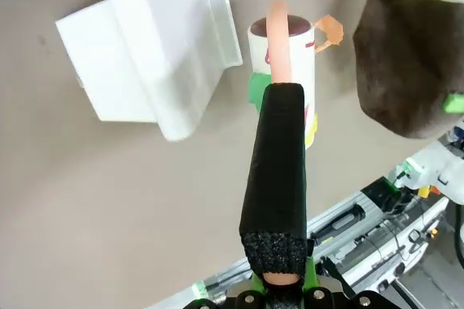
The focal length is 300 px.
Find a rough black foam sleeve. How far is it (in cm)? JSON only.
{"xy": [273, 222], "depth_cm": 8.4}
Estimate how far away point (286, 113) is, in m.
0.118
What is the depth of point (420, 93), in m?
0.254
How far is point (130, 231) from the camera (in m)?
0.343
